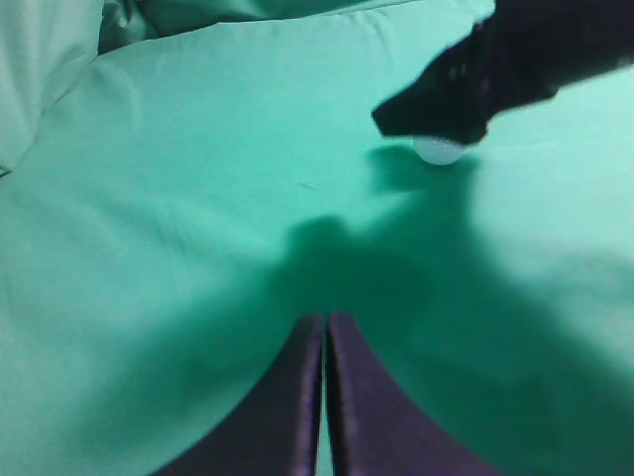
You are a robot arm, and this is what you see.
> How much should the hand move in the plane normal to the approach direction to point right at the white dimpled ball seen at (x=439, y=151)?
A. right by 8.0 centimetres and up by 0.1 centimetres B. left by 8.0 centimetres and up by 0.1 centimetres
A
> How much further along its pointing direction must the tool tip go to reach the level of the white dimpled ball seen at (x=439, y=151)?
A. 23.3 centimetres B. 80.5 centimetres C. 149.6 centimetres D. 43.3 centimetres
A
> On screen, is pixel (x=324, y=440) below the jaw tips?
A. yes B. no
A
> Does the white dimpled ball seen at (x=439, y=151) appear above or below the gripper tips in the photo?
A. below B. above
B
